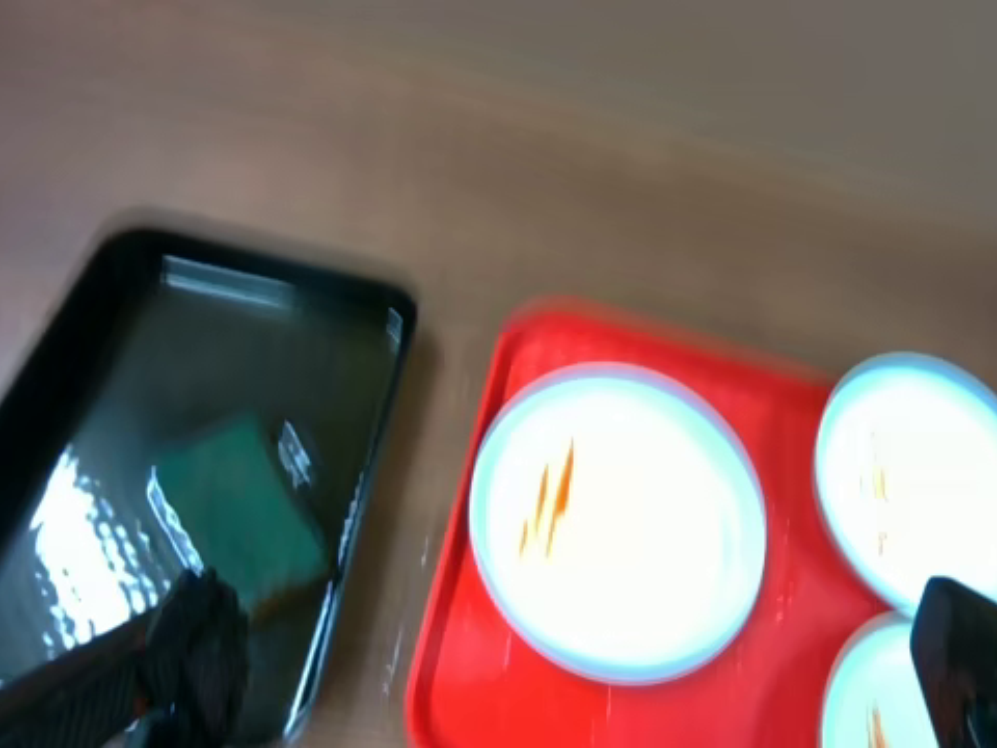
Is the horizontal gap from the green sponge to the left edge bigger than half the image width? no
Would shifting the gripper to the left, as the camera sees it, shrink its sideways misalignment with the green sponge? yes
